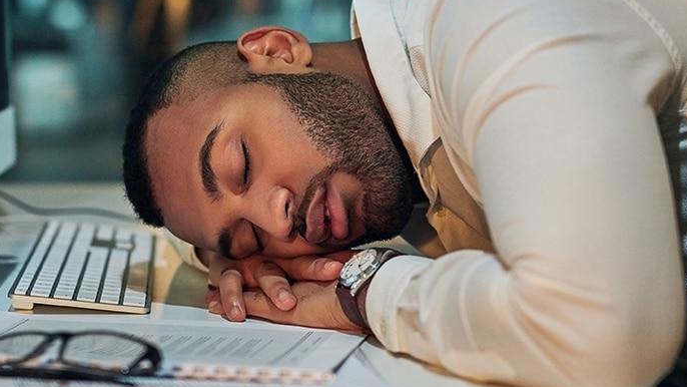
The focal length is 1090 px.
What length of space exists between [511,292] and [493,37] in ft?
0.74

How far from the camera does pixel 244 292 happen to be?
1220mm

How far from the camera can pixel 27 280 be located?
47.8 inches

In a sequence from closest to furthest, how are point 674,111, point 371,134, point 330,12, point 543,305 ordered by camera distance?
point 543,305, point 674,111, point 371,134, point 330,12

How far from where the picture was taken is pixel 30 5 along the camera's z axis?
10.9ft

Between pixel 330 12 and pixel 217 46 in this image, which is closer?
pixel 217 46

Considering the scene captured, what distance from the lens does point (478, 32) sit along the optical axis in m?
0.97

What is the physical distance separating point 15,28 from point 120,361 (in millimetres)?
2686

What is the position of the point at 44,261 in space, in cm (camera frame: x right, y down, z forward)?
(-37, 8, 133)

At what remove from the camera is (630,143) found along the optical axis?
2.85ft

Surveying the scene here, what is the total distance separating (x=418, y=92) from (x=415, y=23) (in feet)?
0.25

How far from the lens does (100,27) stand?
11.1 feet

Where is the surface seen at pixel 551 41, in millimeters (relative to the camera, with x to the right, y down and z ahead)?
(173, -127, 915)

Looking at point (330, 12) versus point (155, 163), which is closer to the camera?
point (155, 163)

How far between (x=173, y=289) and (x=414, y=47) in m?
0.43

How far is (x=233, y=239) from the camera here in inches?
48.0

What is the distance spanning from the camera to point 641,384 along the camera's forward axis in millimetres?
862

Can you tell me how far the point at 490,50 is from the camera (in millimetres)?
941

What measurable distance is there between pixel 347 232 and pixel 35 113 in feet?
8.09

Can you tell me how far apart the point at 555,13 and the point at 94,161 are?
9.04 ft

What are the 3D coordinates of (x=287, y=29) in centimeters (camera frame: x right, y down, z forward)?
(-7, -21, 140)

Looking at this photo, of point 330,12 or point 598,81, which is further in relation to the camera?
point 330,12

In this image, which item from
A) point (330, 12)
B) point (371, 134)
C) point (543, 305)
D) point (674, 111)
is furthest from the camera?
point (330, 12)
